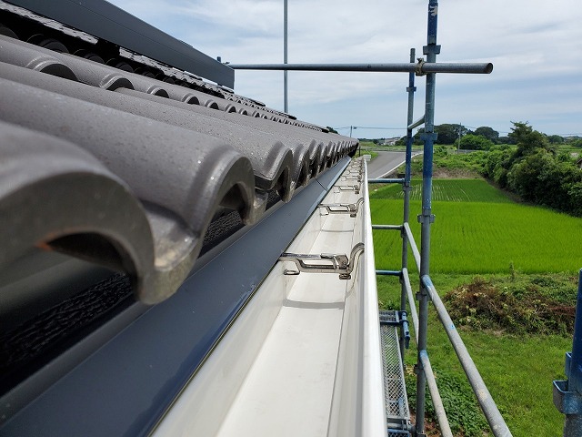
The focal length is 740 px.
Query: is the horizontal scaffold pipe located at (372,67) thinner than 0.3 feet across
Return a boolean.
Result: true
